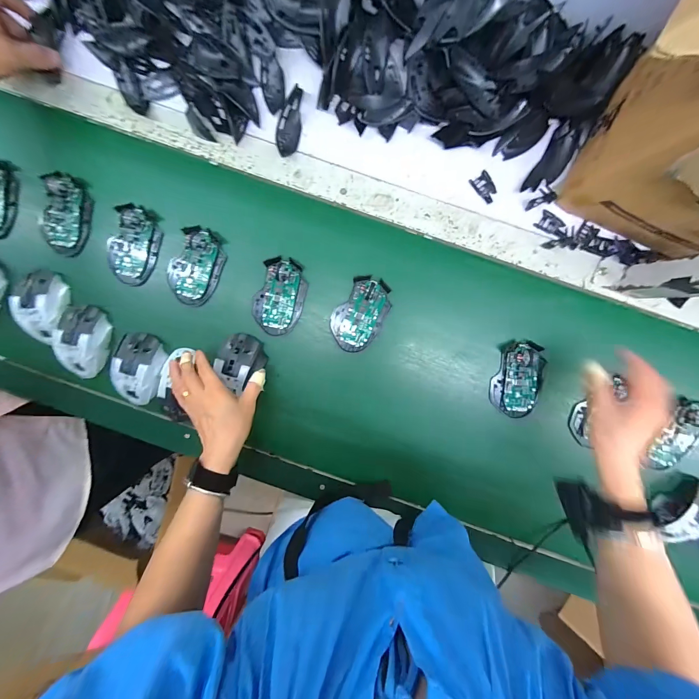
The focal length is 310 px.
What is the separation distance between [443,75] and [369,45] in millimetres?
109

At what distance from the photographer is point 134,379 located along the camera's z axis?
18.96 inches

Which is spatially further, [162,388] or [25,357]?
[25,357]

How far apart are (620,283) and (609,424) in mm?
215

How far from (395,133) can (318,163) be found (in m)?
0.116

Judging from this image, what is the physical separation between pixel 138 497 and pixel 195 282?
916 millimetres

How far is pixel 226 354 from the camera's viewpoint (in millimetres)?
461

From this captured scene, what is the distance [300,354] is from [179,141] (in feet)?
1.182

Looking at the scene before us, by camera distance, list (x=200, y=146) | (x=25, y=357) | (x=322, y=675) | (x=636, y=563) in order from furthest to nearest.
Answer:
1. (x=25, y=357)
2. (x=200, y=146)
3. (x=636, y=563)
4. (x=322, y=675)

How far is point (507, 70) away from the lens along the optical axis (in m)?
0.392

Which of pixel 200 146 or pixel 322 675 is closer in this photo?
pixel 322 675

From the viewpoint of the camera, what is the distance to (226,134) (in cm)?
45.0

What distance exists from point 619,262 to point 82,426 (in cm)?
95.8

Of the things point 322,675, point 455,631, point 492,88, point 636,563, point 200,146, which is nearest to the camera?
point 322,675

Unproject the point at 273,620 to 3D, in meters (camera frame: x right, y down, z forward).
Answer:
(-0.053, 0.190, 0.218)

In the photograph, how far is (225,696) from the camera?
6.65 inches

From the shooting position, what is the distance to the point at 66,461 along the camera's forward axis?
22.35 inches

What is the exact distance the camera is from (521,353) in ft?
1.491

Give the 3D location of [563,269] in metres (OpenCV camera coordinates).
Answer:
(0.311, -0.117, 0.451)

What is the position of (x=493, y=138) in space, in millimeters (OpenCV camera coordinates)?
(198, -290, 427)

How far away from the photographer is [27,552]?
0.476 meters

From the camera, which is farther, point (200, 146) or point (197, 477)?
point (200, 146)

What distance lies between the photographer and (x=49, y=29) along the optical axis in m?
0.450
